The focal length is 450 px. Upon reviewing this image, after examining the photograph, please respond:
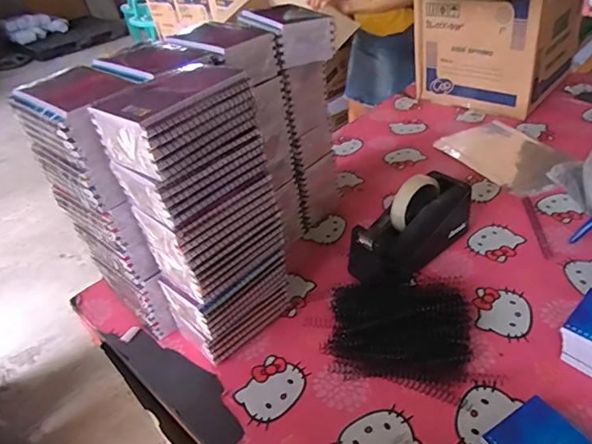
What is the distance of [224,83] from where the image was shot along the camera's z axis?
1.464ft

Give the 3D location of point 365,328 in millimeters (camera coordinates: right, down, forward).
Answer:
(88, 135, 572)

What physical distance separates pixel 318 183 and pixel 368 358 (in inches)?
13.10

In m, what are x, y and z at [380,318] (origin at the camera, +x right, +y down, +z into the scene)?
(0.107, 0.122, 0.572)

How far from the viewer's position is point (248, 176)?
0.505 metres

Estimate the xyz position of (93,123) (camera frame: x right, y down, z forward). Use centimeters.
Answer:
(-19.1, -9.4, 44.4)

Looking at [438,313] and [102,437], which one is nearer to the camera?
[438,313]

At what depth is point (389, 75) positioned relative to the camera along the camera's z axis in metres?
1.858

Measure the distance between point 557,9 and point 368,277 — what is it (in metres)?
0.773

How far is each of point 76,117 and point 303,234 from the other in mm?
428

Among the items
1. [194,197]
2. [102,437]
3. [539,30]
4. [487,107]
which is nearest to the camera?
[194,197]

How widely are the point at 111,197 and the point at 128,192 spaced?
2.6cm

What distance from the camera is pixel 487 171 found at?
39.39 inches

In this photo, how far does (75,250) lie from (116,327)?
207.8 centimetres

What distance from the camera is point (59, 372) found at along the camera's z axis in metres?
1.825

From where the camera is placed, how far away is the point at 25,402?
1740 mm

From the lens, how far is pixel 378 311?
1.898 ft

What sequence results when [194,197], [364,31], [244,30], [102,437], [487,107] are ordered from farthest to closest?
[364,31] > [102,437] > [487,107] > [244,30] > [194,197]

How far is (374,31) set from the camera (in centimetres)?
176.4

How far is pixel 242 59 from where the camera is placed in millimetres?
572

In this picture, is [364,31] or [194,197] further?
[364,31]

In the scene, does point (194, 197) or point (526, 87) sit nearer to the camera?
point (194, 197)

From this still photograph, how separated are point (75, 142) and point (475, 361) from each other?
503 millimetres
